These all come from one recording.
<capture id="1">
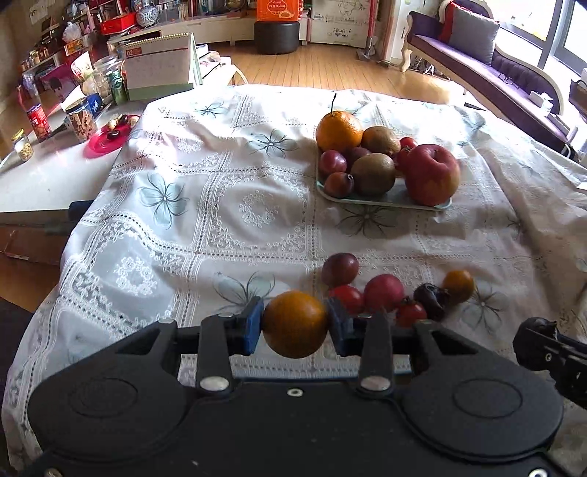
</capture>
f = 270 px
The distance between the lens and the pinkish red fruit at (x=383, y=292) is 0.245 meters.
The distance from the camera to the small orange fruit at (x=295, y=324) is 0.122 meters.
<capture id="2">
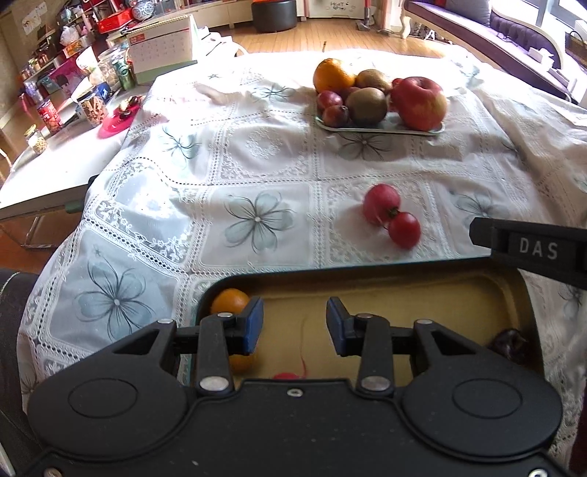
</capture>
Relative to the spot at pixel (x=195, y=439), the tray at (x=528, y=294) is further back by 0.141 meters.
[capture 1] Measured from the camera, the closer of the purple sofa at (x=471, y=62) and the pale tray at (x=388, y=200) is the pale tray.
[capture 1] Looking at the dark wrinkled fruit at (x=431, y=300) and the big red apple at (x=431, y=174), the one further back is the big red apple.
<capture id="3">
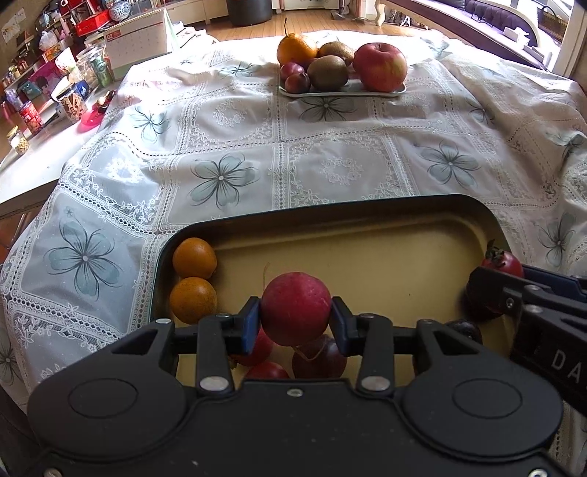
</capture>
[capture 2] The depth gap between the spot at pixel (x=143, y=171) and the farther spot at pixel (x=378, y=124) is 0.065 meters.
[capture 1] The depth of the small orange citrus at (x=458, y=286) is 0.249 meters.
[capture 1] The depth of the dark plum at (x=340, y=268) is 0.269 meters.
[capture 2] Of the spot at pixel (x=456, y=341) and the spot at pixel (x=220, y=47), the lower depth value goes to the spot at pixel (x=456, y=341).
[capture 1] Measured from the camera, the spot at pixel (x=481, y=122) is 0.565 meters away.
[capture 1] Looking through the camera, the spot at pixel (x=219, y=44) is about 2.136 meters away.
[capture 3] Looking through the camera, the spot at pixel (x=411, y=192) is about 0.262 meters away.
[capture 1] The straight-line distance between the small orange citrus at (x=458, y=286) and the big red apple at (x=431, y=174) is 0.131 meters.
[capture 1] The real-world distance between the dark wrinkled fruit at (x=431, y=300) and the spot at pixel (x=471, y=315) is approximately 0.066 meters.
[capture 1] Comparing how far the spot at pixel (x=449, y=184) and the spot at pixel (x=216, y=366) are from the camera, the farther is the spot at pixel (x=449, y=184).
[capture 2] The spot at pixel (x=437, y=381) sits 0.055 meters from the camera.
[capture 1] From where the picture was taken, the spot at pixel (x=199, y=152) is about 0.383 meters away.
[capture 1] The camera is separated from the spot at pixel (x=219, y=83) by 0.852 meters.
